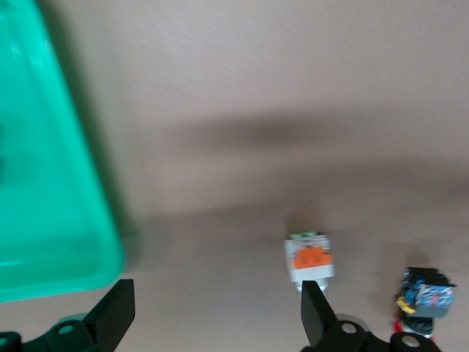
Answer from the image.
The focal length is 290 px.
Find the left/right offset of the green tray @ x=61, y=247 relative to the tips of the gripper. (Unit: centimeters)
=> left by 17.0 centimeters
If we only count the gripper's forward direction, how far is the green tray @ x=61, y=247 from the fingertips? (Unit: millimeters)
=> about 123 millimeters
